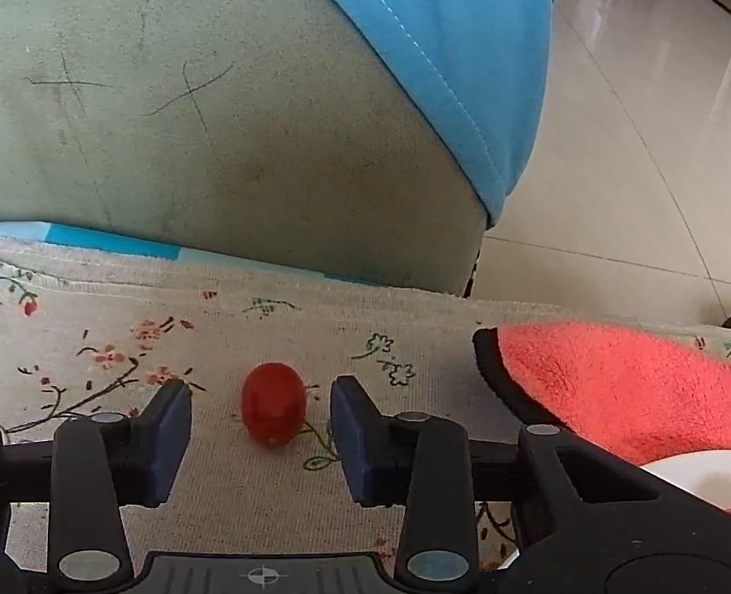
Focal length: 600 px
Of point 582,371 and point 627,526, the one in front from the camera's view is point 627,526.
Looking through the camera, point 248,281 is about 21.5 cm away.
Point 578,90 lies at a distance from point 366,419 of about 125.0 cm.
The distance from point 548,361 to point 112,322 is 14.3 cm.
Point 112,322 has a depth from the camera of 19.3 cm.
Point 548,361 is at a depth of 16.8 cm.
